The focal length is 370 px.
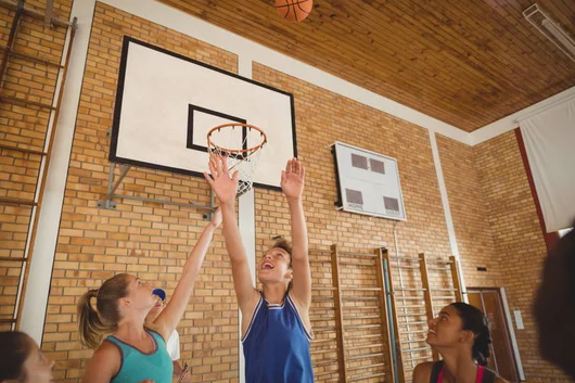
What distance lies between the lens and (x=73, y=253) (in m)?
3.48

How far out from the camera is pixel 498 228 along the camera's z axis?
7.92 meters

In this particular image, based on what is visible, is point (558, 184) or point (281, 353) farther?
point (558, 184)

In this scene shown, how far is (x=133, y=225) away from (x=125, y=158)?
998mm

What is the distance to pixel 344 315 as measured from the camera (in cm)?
514

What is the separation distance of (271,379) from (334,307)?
3.73 m

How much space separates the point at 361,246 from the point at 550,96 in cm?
540

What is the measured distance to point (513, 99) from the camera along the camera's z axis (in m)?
7.52

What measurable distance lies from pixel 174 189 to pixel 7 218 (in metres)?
1.54

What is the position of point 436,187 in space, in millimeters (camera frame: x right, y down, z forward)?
(2995, -85, 7358)

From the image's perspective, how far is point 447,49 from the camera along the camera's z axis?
6011 millimetres

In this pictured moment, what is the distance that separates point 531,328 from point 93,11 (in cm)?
882

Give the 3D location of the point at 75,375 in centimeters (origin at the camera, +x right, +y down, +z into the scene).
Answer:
(-183, 159, 317)

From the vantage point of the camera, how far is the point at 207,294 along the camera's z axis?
13.3ft

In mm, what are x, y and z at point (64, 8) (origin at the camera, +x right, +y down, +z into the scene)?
(-2501, -2056, 4146)

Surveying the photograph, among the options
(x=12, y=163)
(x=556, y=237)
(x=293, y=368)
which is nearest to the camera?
(x=293, y=368)

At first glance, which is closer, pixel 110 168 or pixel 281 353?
pixel 281 353

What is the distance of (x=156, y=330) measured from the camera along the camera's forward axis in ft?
6.58

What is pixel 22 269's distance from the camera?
321 centimetres

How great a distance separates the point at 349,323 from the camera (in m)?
5.16

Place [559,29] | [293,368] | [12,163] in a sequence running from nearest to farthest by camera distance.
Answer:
1. [293,368]
2. [12,163]
3. [559,29]

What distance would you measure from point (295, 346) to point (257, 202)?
3328 millimetres
